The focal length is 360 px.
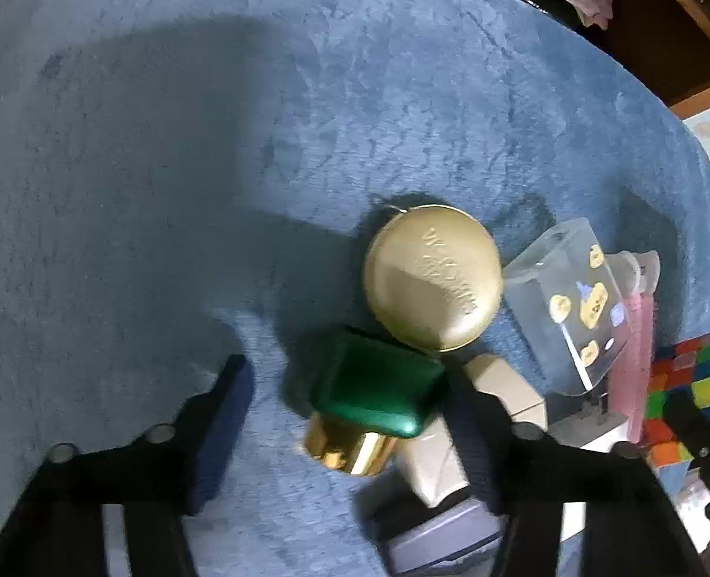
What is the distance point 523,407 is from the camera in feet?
0.406

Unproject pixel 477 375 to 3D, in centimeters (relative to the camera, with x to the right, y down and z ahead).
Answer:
(4.5, 3.2, 12.5)

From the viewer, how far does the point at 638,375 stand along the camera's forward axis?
140 mm

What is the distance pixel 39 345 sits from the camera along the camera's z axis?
11.0 cm

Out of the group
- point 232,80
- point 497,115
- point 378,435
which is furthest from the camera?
point 497,115

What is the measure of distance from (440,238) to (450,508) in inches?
4.07

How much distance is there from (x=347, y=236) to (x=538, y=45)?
0.167m

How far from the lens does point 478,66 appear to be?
148 mm

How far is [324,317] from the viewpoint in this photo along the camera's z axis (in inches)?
5.23

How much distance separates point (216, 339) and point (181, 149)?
0.075 metres

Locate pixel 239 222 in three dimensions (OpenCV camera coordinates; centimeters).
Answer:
(-4.2, -2.4, 12.7)

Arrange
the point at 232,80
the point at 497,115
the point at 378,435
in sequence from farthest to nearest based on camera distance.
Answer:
1. the point at 497,115
2. the point at 232,80
3. the point at 378,435

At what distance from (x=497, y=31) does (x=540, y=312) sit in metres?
0.152

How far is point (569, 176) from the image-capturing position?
0.156 metres

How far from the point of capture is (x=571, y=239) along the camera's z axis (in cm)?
12.5

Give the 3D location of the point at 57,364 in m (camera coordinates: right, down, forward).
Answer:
(-0.124, 0.034, 0.111)

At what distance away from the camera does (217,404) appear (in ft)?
0.290

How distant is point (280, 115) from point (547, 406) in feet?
0.584

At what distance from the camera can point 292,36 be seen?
0.131 metres

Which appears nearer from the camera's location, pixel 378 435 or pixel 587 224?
pixel 378 435

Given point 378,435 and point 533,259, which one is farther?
point 533,259

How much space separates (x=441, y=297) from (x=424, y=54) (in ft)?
0.373

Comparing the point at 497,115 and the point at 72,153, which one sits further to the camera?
the point at 497,115
